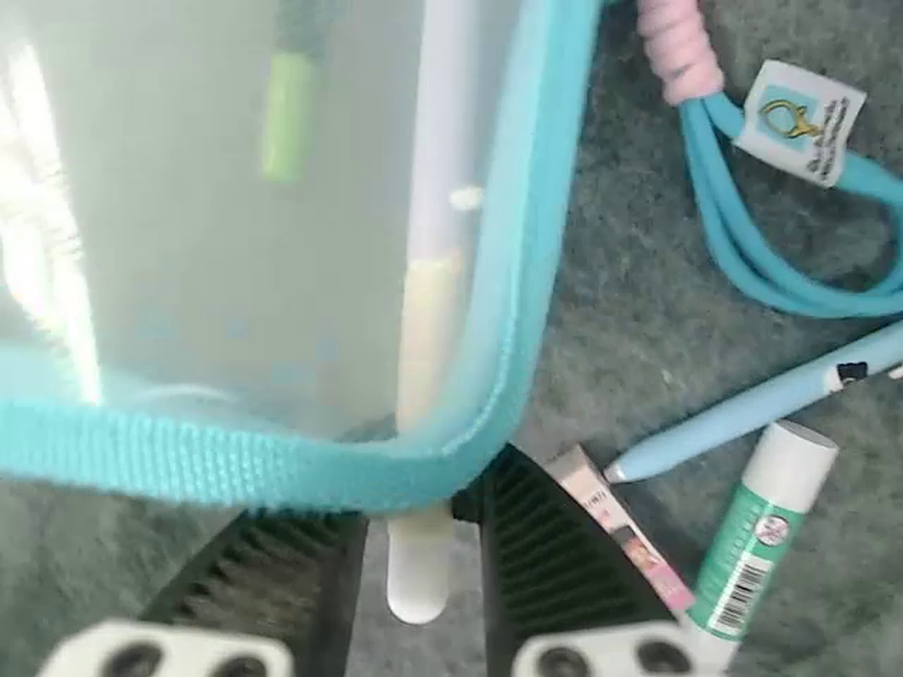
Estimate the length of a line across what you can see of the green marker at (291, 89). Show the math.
Real size ≈ 1.3 cm
Opposite edges: (268, 86), (314, 92)
Apparent size = √((314 - 268)² + (92 - 86)²) = 46 px
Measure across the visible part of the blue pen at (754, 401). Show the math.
Real size ≈ 1.2 cm
Opposite edges: (749, 389), (766, 425)
Apparent size = √((766 - 749)² + (425 - 389)²) = 40 px
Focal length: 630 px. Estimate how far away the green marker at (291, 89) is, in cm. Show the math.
Distance = focal length × real size / apparent size = 630 × 1.3 / 46 = 17.8 cm
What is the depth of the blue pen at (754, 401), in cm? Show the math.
Distance = focal length × real size / apparent size = 630 × 1.2 / 40 = 18.9 cm
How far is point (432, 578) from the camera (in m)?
0.130
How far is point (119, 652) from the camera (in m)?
0.074
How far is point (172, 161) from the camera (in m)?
0.184
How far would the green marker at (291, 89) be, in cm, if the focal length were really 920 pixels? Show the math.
Distance = focal length × real size / apparent size = 920 × 1.3 / 46 = 26.0 cm
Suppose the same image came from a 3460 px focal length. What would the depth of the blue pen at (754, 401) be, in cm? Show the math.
Distance = focal length × real size / apparent size = 3460 × 1.2 / 40 = 103.8 cm
